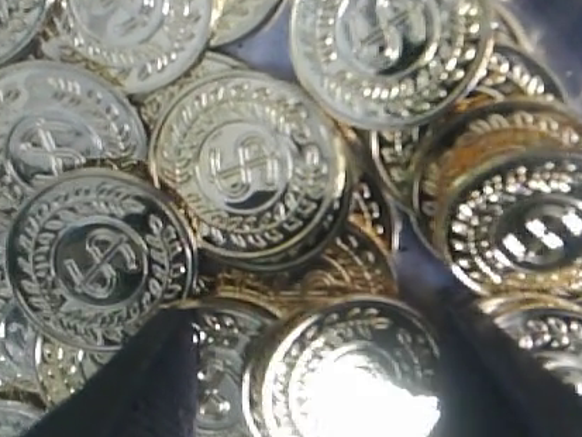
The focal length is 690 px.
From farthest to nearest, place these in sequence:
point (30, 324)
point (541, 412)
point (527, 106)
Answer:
point (30, 324)
point (527, 106)
point (541, 412)

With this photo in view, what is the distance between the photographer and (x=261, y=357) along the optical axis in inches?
4.93

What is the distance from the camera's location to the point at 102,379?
0.094 m

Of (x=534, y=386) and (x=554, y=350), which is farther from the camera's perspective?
(x=554, y=350)

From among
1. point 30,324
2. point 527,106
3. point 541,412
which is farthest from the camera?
point 30,324

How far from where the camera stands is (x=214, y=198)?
0.123m

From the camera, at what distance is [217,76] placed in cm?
12.0

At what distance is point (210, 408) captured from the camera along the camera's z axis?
0.129m

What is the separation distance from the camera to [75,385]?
135mm

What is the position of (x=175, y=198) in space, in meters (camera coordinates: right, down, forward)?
(-0.020, -0.004, 0.124)

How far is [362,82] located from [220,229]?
0.036 metres

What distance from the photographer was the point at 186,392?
0.114 metres

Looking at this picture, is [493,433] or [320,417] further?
[320,417]

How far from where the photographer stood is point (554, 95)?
112mm

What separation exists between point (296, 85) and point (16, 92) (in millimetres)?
49

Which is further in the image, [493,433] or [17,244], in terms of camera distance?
[17,244]

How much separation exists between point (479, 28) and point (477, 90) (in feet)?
0.033

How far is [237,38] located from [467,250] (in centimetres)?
5.4

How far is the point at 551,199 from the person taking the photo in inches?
4.50

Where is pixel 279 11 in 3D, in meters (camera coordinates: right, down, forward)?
(-0.002, -0.035, 0.117)

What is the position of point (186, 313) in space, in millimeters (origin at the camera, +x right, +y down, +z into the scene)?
(-17, 15, 114)

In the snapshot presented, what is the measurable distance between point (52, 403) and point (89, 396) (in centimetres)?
5.2
